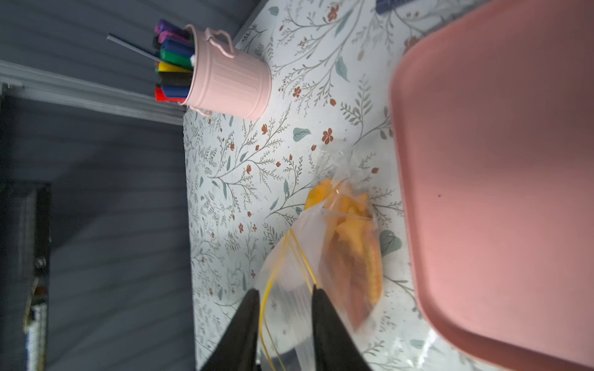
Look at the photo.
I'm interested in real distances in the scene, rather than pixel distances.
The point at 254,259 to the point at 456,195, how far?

Measured point to point, the point at 254,259 and the point at 456,195 are 29.3 cm apart.

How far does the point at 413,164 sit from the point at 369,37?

The vector from the point at 369,37 to the point at 413,164 has a length of 12.8 cm.

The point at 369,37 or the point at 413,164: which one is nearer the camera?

Measured from the camera, the closer of the point at 369,37 and the point at 413,164 is the point at 413,164.

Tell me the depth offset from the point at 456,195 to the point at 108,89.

Relative to the point at 456,195, the point at 108,89 is further back by 38.2 cm.

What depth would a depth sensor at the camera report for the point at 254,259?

Along the camera's viewing axis, the point at 254,259 is 35.5 cm out.

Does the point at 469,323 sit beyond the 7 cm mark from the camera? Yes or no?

Yes

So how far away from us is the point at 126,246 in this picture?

The distance between the lens and the point at 126,246 is 54.0 cm.

